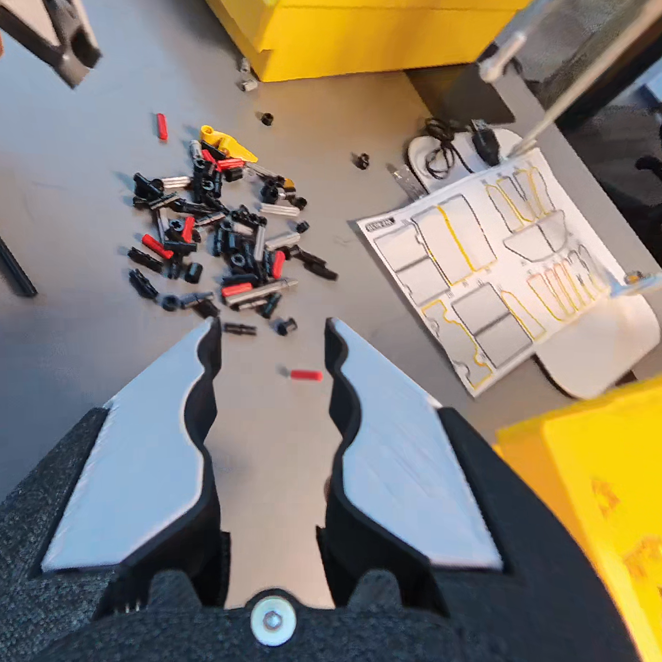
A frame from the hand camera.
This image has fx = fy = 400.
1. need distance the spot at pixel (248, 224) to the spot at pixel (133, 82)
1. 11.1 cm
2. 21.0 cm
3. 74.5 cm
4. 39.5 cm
1. 11.1 cm
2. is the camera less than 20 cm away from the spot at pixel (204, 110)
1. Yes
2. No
2. No
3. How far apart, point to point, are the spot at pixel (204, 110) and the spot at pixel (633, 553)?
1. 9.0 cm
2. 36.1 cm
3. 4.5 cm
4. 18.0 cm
2. 36.1 cm
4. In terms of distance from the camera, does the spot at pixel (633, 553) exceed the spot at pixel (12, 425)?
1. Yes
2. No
1. Yes
